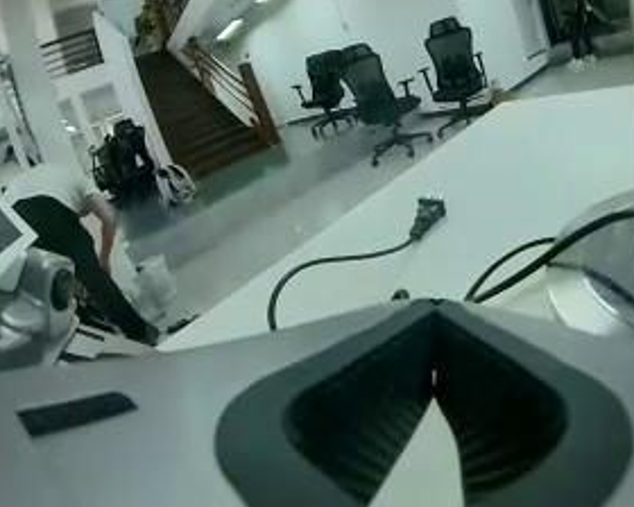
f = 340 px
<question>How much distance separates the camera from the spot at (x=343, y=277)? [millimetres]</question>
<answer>It's about 309 millimetres away.</answer>
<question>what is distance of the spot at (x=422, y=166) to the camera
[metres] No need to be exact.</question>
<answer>I'd estimate 0.45 metres.</answer>
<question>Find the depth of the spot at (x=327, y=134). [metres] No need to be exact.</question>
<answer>Looks like 4.98 metres.</answer>
